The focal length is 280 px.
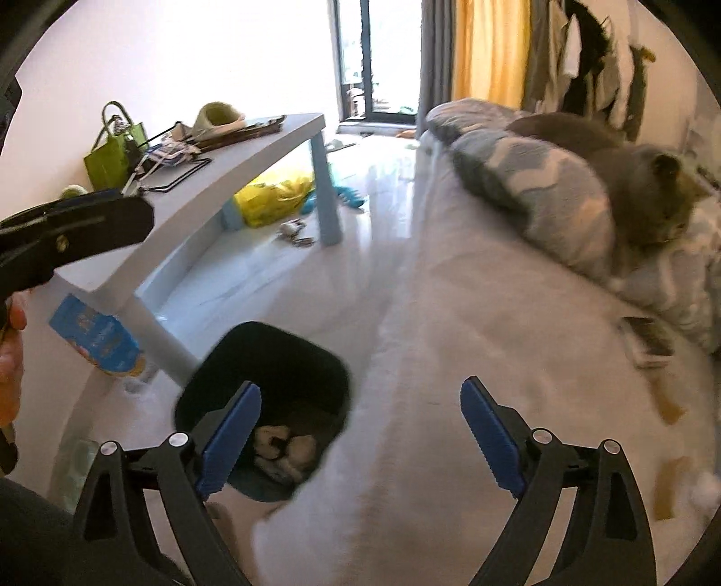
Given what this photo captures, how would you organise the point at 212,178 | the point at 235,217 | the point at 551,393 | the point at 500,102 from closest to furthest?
the point at 551,393 → the point at 212,178 → the point at 235,217 → the point at 500,102

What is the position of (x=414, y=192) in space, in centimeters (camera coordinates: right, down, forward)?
(25.3, -51.2, 118.5)

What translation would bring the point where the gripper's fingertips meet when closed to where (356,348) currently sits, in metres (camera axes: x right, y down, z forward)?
(-0.009, 0.073, 0.557)

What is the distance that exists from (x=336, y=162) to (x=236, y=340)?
4.583 ft

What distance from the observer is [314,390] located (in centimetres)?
49.7

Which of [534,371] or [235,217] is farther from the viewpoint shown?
[235,217]

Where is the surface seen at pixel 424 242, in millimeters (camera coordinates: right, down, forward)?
(69, -66, 285)

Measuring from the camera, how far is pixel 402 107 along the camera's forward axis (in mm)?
1801

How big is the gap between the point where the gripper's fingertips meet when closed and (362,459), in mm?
66

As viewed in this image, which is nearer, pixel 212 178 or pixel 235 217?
pixel 212 178

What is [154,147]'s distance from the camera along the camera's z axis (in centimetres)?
45.3

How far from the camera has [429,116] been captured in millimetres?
559

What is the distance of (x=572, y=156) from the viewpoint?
0.182 m

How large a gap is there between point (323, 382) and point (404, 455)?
308 millimetres

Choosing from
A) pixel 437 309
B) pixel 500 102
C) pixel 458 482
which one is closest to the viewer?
pixel 458 482

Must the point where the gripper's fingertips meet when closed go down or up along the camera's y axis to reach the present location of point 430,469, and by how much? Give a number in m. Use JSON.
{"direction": "down", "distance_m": 0.053}

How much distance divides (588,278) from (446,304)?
0.606 feet

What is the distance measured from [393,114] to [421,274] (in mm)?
2200

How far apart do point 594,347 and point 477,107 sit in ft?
2.616

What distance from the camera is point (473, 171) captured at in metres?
0.259

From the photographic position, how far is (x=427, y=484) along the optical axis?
0.122m

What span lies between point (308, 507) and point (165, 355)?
338 mm

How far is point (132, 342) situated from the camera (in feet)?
1.823

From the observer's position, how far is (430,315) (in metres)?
0.207

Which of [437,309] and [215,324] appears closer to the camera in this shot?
[437,309]

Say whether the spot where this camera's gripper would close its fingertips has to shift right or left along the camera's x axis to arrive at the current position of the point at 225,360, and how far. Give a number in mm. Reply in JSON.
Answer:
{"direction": "left", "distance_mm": 210}

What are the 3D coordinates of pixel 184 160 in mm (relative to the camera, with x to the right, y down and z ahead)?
(-385, -317, 459)
